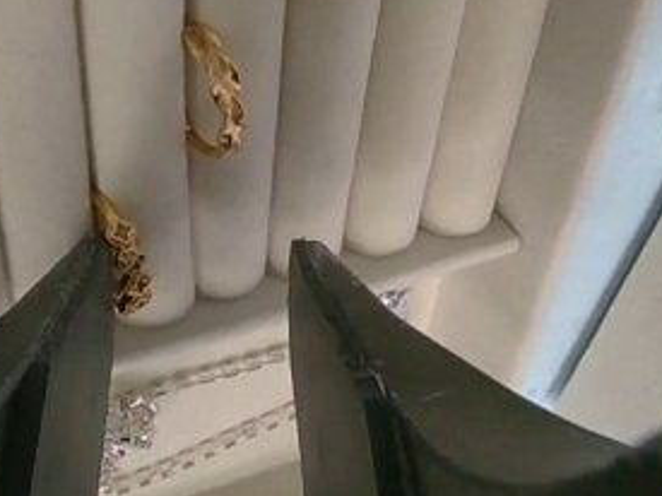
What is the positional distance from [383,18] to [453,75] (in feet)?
0.071

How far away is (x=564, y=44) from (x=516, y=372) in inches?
2.90

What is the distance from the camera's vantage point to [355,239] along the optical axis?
0.175 m

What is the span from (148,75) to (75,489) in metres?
0.055

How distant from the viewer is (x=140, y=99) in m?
0.129

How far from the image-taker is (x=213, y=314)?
0.166 metres

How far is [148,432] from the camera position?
0.200 m

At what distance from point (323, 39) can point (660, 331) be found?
143 millimetres

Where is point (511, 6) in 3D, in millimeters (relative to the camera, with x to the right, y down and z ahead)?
(29, -39, 152)

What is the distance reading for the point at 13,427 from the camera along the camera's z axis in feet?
0.253

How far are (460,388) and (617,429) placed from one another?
189 millimetres

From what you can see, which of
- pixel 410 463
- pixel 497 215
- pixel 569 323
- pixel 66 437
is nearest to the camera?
pixel 410 463

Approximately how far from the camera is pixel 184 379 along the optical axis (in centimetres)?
19.6

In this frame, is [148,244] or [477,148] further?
[477,148]

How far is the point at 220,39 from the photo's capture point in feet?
0.416

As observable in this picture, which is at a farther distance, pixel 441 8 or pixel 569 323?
pixel 569 323

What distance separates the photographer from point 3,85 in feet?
0.384

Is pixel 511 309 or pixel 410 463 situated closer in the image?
pixel 410 463

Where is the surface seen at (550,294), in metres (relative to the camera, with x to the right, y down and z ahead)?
(0.041, 0.008, 0.189)

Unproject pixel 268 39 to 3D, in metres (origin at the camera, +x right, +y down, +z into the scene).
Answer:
(-0.009, -0.030, 0.133)

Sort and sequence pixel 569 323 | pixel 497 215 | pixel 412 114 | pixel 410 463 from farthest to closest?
1. pixel 569 323
2. pixel 497 215
3. pixel 412 114
4. pixel 410 463

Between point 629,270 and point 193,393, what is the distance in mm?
123

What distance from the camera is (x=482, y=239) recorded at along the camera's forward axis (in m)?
0.185
